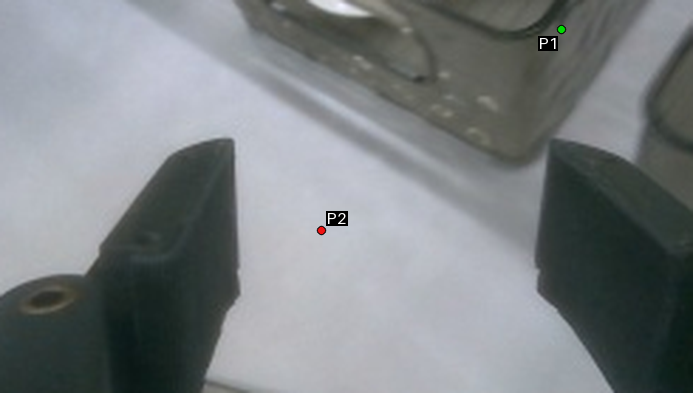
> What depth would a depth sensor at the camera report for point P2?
231 mm
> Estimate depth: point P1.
166 mm
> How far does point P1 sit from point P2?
111 mm
